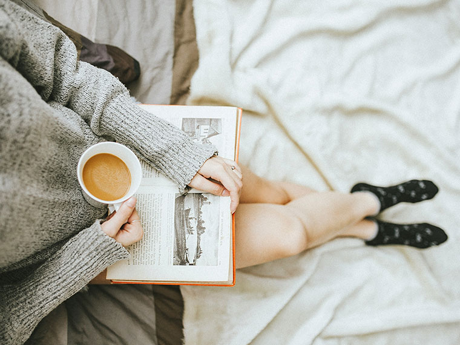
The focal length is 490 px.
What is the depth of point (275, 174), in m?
1.100
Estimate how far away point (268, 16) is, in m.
1.122
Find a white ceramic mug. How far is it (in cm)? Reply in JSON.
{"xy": [122, 156], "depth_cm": 74.3}
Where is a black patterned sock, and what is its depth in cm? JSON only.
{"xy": [400, 192], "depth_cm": 107.5}
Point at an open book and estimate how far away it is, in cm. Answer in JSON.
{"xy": [186, 216], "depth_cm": 81.1}
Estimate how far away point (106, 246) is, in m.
0.738
